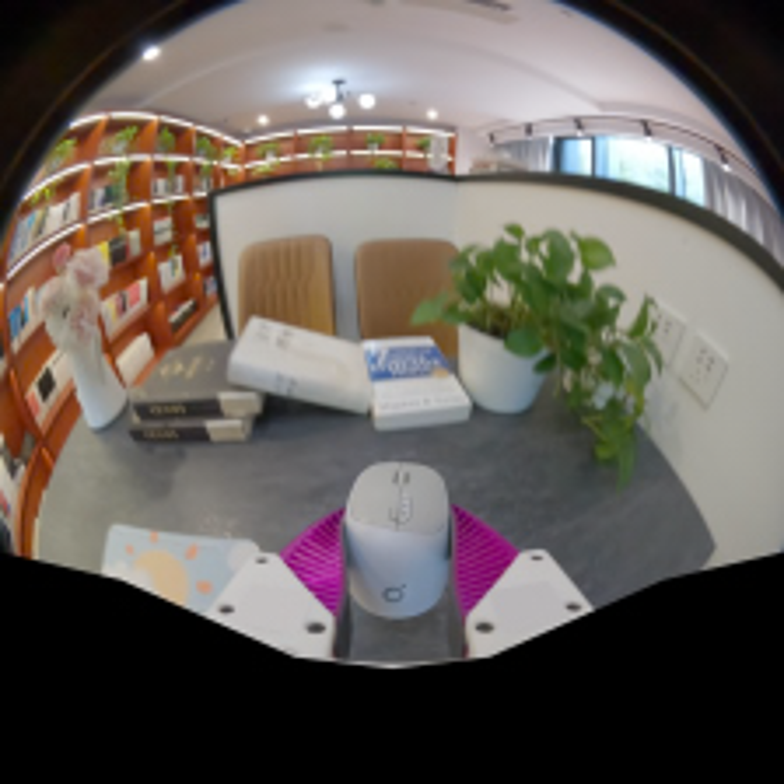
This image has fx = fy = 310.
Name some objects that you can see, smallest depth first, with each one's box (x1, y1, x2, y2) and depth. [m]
dark gray book: [130, 416, 252, 444], 0.375 m
green potted plant: [413, 224, 662, 486], 0.379 m
dark gray book: [130, 340, 266, 420], 0.404 m
white book: [228, 318, 371, 413], 0.411 m
white flower vase: [458, 326, 546, 413], 0.425 m
white book: [364, 336, 472, 430], 0.474 m
brown chair: [354, 238, 458, 357], 0.983 m
brown chair: [238, 234, 336, 336], 1.137 m
green potted plant: [308, 136, 332, 168], 3.216 m
green potted plant: [364, 133, 385, 150], 3.266 m

